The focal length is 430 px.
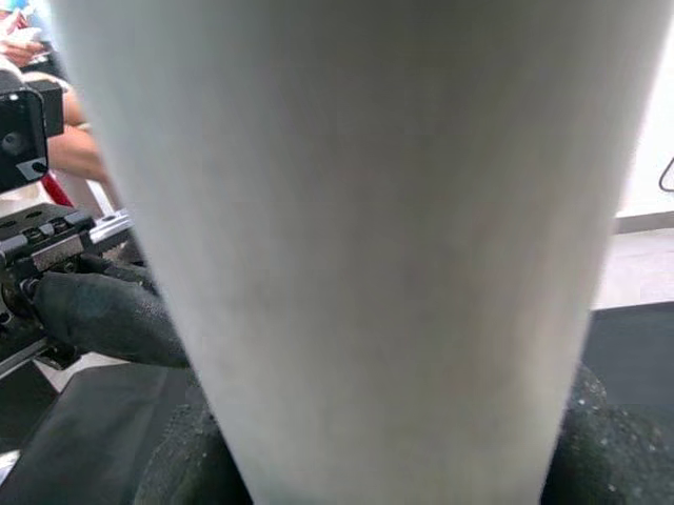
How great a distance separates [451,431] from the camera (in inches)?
2.36

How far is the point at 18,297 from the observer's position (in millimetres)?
142

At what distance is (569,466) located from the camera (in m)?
0.063

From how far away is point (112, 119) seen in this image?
0.046 m

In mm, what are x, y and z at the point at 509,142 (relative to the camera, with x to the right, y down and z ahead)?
(17, -11, 43)

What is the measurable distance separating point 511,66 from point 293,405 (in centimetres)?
4.9

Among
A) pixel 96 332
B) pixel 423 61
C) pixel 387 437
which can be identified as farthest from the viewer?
pixel 96 332

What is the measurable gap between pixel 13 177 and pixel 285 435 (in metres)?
0.152

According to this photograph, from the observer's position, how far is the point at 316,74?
0.040 m

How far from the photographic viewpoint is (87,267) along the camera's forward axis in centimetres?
15.6

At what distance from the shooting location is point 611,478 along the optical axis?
6.0 centimetres

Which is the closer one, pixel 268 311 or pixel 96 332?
pixel 268 311

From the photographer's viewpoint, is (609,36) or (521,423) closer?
(609,36)

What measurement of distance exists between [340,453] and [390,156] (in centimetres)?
4.4

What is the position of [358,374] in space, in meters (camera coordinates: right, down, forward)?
(0.003, 0.016, 0.055)

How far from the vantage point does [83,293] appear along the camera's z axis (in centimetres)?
14.5

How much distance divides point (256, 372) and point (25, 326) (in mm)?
137

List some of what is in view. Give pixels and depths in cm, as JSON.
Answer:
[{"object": "leg", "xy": [358, 242], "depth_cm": 4.6}]
